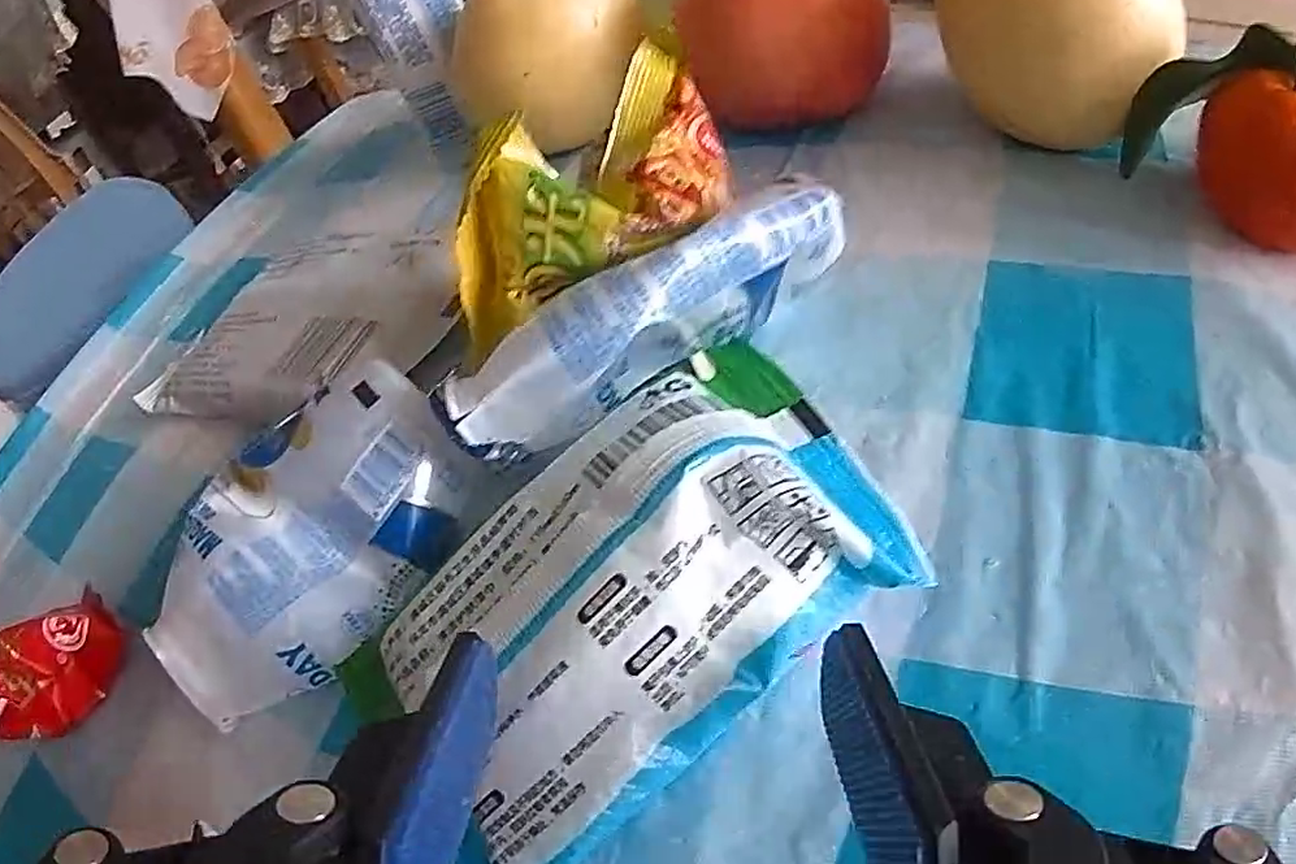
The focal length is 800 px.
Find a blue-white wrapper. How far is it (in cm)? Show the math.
Location: (659, 326)
Opposite edges: (459, 430), (840, 204)
Size in pixels = √((840 − 459)² + (430 − 204)²) = 443 px
True size ≈ 8.9 cm
Depth = focal length × true size ÷ size in pixels = 800 × 8.9 ÷ 443 = 16.1 cm
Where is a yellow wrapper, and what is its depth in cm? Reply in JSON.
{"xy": [541, 222], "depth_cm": 17.0}
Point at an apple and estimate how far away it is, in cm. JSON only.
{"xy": [777, 20], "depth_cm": 22.5}
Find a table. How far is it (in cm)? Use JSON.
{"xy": [1257, 573], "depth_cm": 11.9}
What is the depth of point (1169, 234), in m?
0.179
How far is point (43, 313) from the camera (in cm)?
55.8
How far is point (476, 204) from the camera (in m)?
0.172
